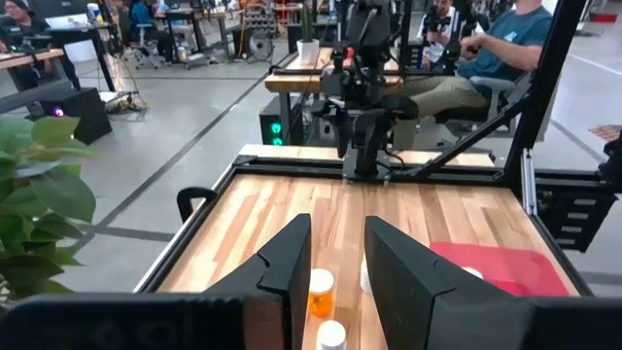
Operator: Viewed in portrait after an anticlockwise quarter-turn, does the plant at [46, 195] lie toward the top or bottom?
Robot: bottom
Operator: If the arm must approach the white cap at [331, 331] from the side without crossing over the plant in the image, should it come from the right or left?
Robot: right
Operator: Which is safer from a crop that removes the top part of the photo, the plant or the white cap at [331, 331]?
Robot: the white cap
